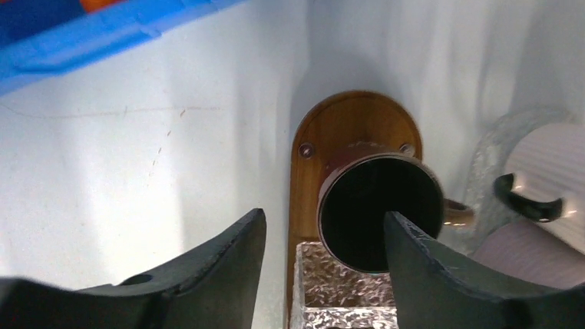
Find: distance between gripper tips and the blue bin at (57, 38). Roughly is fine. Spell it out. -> eighteen centimetres
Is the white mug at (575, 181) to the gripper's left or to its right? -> right
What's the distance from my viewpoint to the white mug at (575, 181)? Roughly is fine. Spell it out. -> twenty-one centimetres
